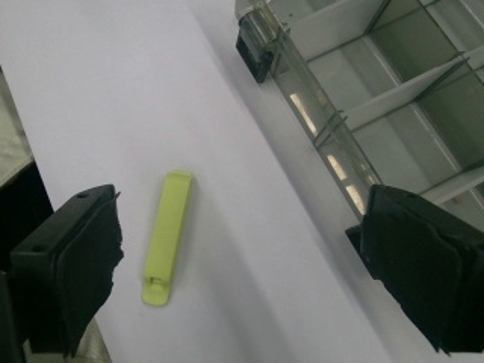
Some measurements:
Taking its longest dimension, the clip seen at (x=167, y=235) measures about 0.067 m.
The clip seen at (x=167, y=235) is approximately 0.013 m in width.
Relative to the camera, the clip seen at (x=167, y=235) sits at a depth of 0.160 m.
